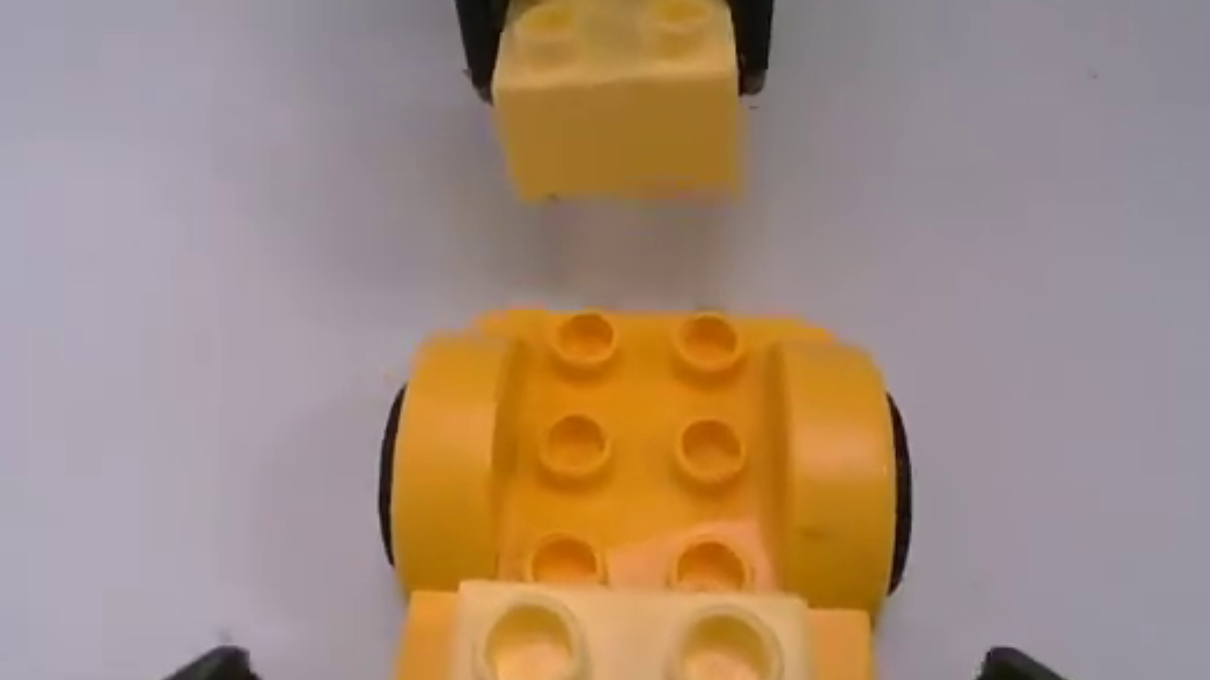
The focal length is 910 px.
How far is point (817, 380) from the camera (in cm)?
10.4
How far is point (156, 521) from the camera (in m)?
0.132
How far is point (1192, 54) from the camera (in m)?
0.189
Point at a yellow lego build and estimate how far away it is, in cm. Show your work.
Location: (616, 63)
Edge pixels: (494, 77), (736, 62)
Apparent size = sqrt((736 - 494)^2 + (77 - 62)^2) = 242 px
Real size: about 3.2 cm
Depth = focal length * real size / apparent size = 910 * 3.2 / 242 = 12.0 cm
